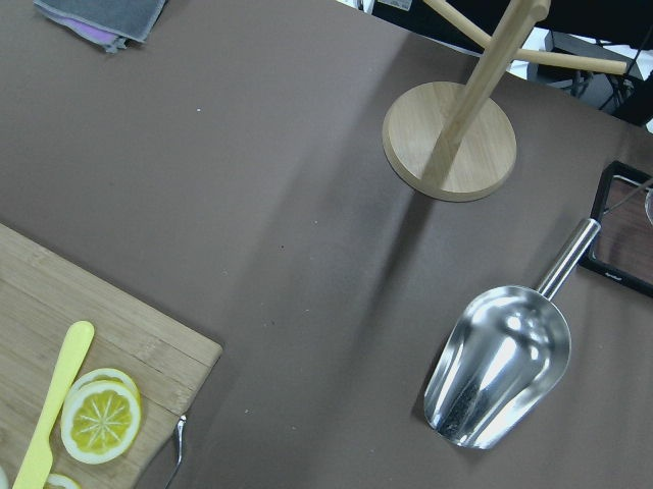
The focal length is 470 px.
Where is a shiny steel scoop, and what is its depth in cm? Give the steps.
Location: (504, 357)
Edges: (484, 294), (562, 372)
Apparent size = sqrt((562 - 484)**2 + (372 - 294)**2) = 110 px
Physical size ~ 9.2 cm
Depth = focal length * physical size / apparent size = 470 * 9.2 / 110 = 39.3 cm
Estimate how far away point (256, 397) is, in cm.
41.1
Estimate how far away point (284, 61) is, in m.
0.552
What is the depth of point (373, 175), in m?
0.505
